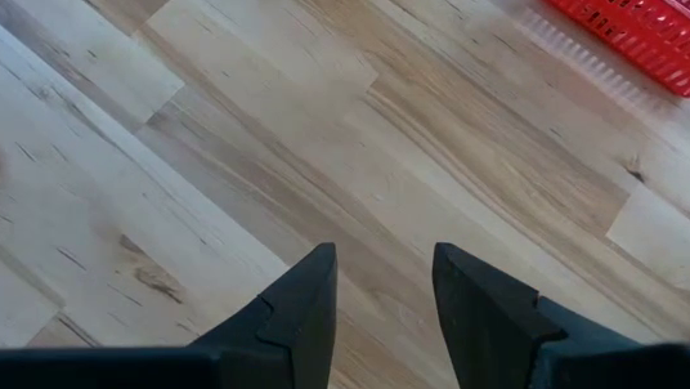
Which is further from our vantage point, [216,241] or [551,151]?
[551,151]

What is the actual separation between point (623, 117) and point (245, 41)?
25.0cm

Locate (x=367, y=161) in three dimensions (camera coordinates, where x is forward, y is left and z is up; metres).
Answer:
(0.250, -0.014, 0.020)

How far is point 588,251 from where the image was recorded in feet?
0.803

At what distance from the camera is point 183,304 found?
22.5 cm

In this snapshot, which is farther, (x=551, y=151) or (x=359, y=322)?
(x=551, y=151)

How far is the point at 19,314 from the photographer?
219mm

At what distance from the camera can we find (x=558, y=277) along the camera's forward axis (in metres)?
0.240

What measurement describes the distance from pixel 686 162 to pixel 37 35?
0.417 metres

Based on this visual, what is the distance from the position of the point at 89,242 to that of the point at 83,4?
153mm

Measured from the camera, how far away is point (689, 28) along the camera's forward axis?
229 millimetres

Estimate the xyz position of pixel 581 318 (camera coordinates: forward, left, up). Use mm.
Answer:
(67, -38, -20)

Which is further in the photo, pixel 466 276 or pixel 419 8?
pixel 419 8

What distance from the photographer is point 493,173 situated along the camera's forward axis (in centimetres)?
25.3

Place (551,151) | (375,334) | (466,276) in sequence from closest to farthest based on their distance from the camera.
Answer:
(466,276) → (375,334) → (551,151)

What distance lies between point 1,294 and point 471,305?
0.249 m

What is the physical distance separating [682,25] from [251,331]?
0.950 ft

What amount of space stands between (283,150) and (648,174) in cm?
22.9

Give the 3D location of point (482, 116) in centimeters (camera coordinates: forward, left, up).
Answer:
(26.2, -8.7, 4.9)

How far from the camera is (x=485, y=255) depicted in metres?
0.241

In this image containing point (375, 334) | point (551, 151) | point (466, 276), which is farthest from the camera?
point (551, 151)

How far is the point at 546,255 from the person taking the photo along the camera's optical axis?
24.3 centimetres

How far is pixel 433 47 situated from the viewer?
272mm
